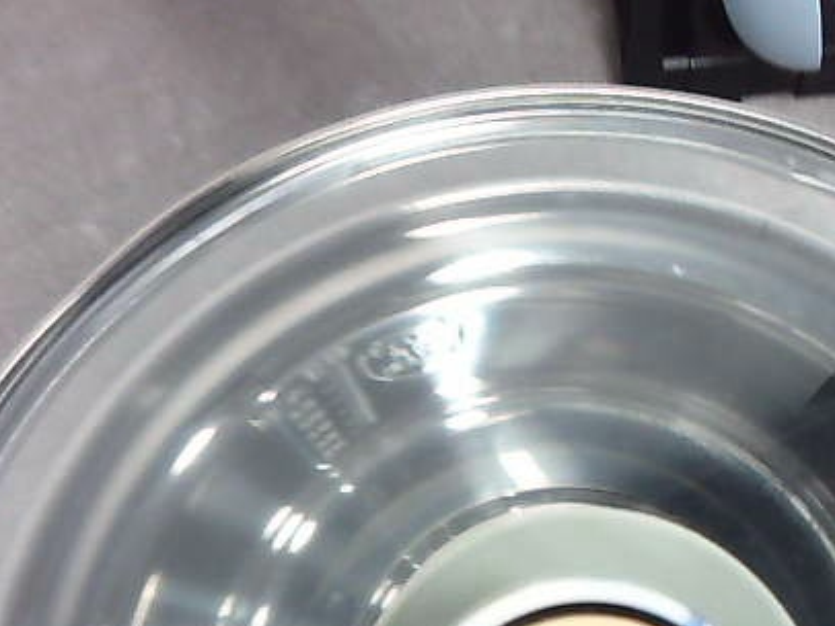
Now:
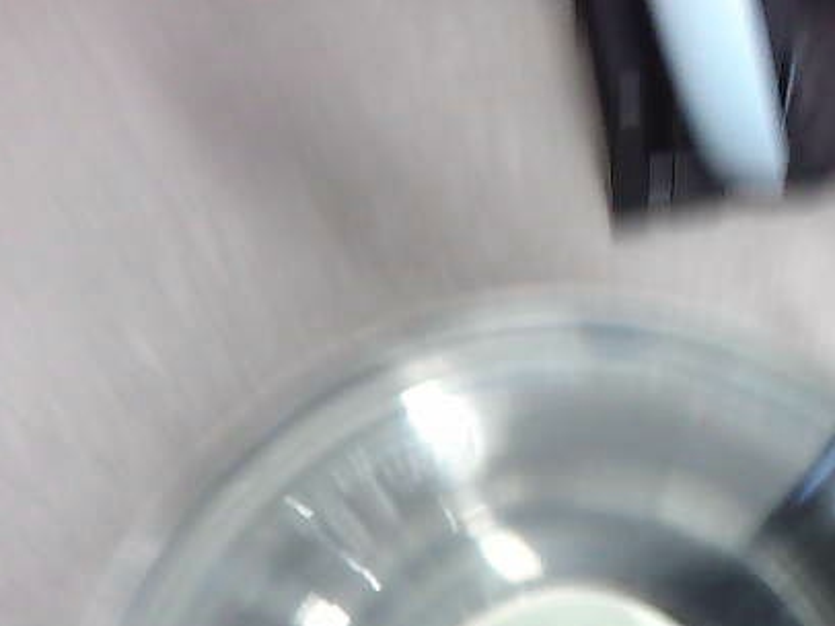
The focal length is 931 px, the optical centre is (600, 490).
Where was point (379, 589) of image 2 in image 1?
[350, 493]
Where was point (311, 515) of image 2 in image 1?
[269, 401]
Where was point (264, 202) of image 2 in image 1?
[223, 57]
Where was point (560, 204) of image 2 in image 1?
[560, 76]
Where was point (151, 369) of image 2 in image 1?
[92, 243]
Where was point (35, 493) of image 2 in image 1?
out of view
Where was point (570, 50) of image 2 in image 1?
out of view
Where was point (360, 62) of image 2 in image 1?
out of view
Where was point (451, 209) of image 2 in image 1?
[437, 74]
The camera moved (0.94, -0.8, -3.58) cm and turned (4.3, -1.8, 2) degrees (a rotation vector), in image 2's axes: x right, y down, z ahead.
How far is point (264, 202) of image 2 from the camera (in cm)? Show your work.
In image 1: (223, 57)
Lens distortion: small
Corrected for the turn = (223, 57) rotated by (-4.3, 1.8, -2) degrees = (254, 156)
Shift in y = 156 - 202 = -46 px
Pixels from centre = 156 - 490 = -334 px
Depth = (focal length * move down - pixels from centre * move ahead) / shift = (931 * (-0.8) - (-334) * (-3.58)) / (-46) = (-744.8 - 1195.72) / (-46) = -1940.52 / (-46) = 42.2 cm
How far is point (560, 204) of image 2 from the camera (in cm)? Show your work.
In image 1: (560, 76)
Lens distortion: small
Corrected for the turn = (560, 76) rotated by (-4.3, 1.8, -2) degrees = (577, 159)
Shift in y = 159 - 204 = -45 px
Pixels from centre = 159 - 490 = -331 px
Depth = (focal length * move down - pixels from centre * move ahead) / shift = (931 * (-0.8) - (-331) * (-3.58)) / (-45) = (-744.8 - 1184.98) / (-45) = -1929.78 / (-45) = 42.9 cm
